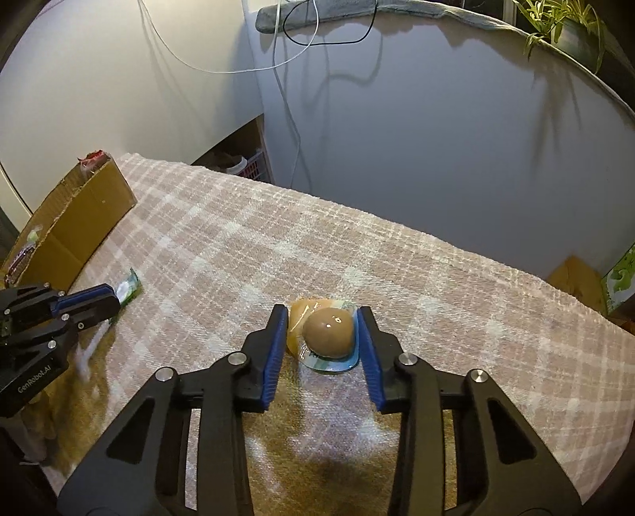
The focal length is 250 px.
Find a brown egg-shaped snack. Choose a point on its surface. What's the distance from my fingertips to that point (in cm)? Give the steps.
Where the fingertips would meet: pixel (320, 318), depth ≈ 12.9 cm
Brown egg-shaped snack: pixel (327, 332), depth ≈ 11.2 cm
Forward = object depth - fingertip depth = 11.2 - 12.9 = -1.7 cm
Right of the fingertips ≈ 0.3 cm
Down from the fingertips ≈ 0.3 cm
Total distance = √(forward² + right² + down²) = √((-1.7)² + 0.3² + 0.3²) = 1.8 cm
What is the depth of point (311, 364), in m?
0.115
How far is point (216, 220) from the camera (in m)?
0.183
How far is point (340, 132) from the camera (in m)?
0.565
